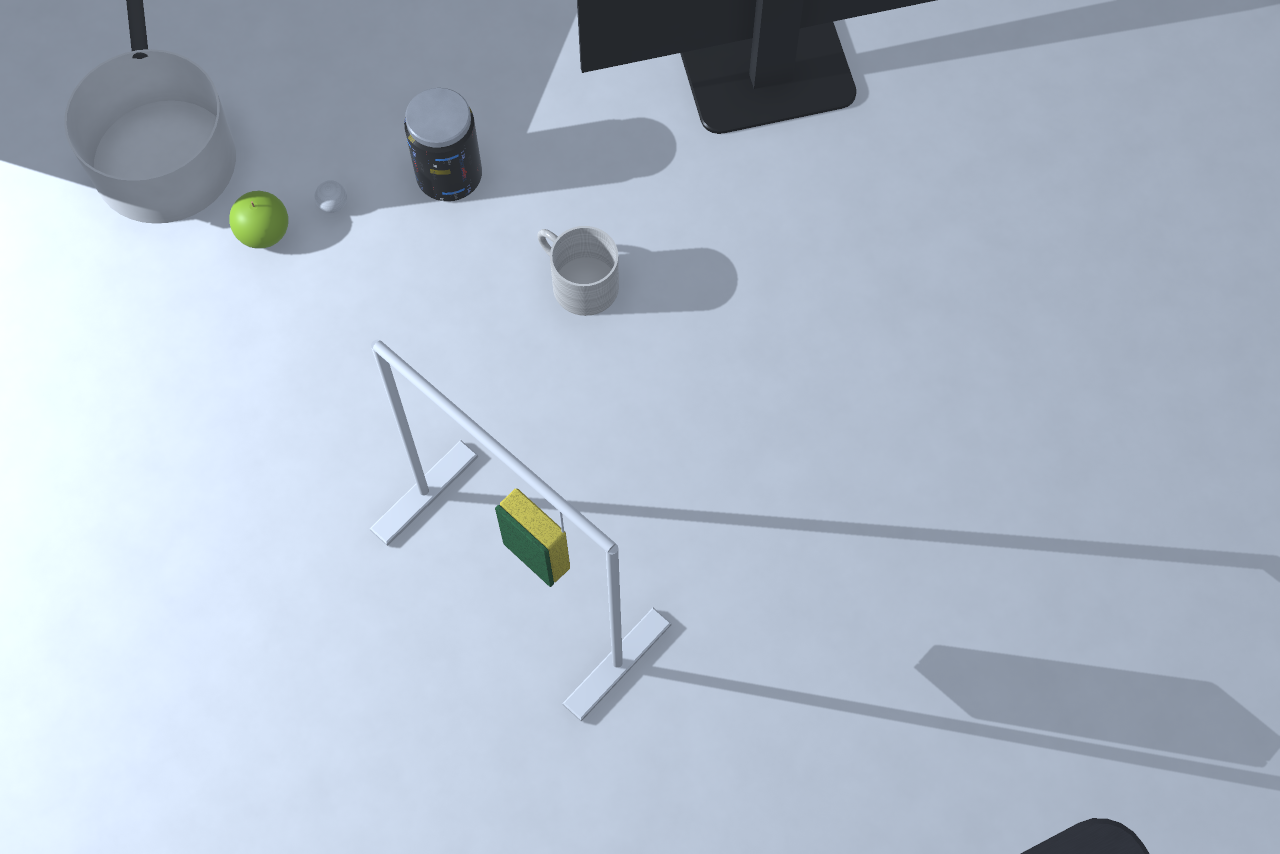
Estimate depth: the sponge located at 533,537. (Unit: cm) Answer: 180 cm
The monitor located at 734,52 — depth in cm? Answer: 243 cm
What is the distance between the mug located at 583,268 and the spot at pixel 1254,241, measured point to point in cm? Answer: 89 cm
